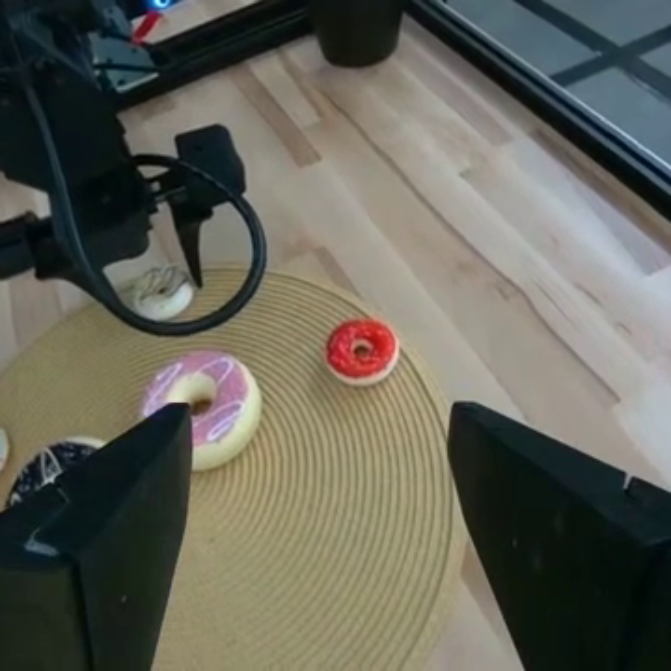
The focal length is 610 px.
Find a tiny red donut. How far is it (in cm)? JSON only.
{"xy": [364, 343], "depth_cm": 41.3}
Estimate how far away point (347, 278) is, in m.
0.471
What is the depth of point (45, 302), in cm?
51.6
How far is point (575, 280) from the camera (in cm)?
43.2
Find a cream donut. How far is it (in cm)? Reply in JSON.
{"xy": [207, 381], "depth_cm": 40.7}
